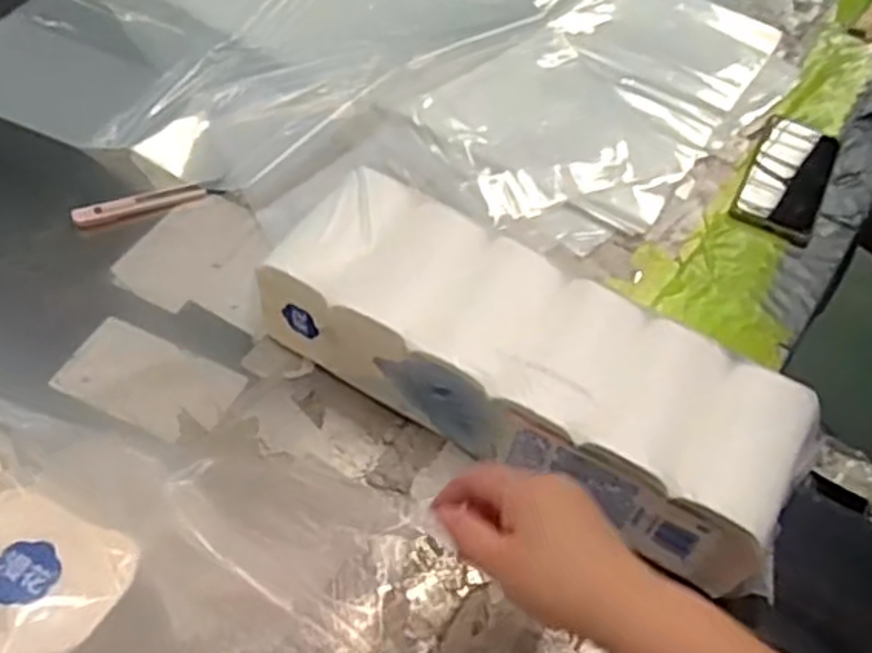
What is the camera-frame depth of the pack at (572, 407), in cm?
62.7
